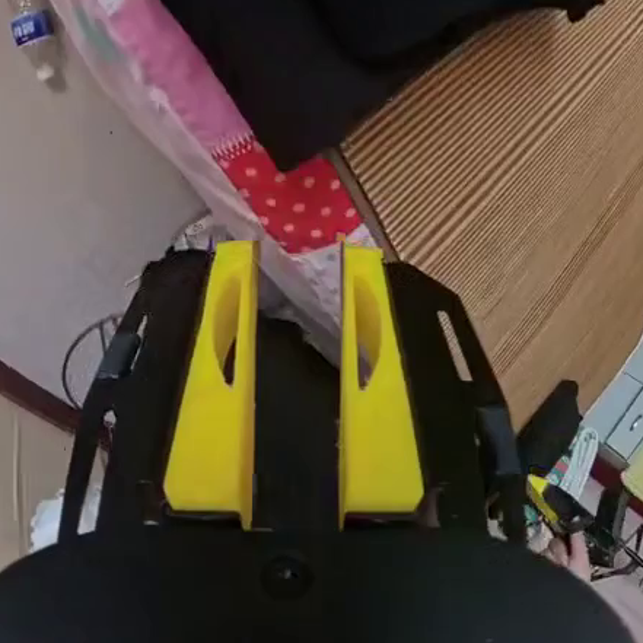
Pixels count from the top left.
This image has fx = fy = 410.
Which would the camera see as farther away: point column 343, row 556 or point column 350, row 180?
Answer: point column 350, row 180
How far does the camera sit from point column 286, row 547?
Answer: 5.5 centimeters
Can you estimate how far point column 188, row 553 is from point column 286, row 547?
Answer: 1.4 centimeters
